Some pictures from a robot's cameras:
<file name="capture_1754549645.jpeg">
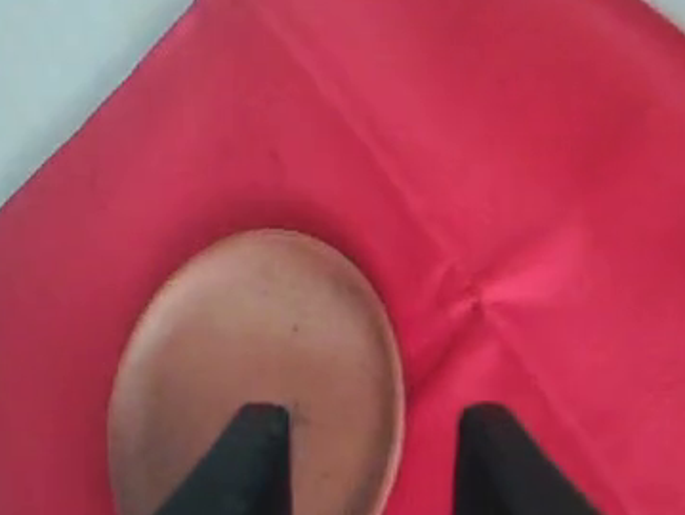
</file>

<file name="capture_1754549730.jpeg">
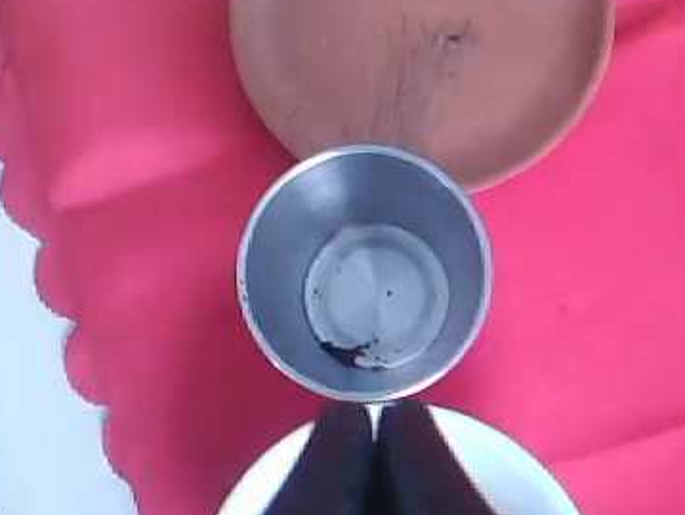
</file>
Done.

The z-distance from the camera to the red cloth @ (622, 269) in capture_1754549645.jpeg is 31.8 centimeters.
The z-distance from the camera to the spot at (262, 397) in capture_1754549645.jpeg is 38.8 centimeters.
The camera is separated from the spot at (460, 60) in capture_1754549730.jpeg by 36.8 centimeters.
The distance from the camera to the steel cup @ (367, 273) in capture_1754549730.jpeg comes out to 36.6 centimeters.
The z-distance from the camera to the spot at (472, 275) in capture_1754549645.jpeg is 35.0 centimeters.
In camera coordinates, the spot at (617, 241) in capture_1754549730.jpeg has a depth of 35.6 centimeters.
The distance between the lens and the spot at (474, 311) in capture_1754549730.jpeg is 28.4 centimeters.
